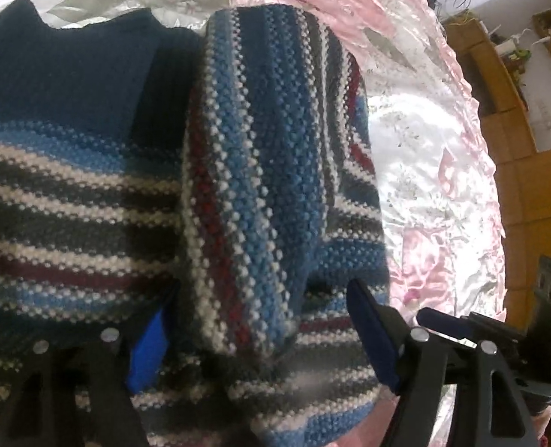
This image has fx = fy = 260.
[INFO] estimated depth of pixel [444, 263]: 11 in
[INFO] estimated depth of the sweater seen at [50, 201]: 4 in
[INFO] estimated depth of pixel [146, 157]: 5 in
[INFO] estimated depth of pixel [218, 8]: 7 in
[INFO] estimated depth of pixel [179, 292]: 4 in
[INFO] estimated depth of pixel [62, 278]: 4 in
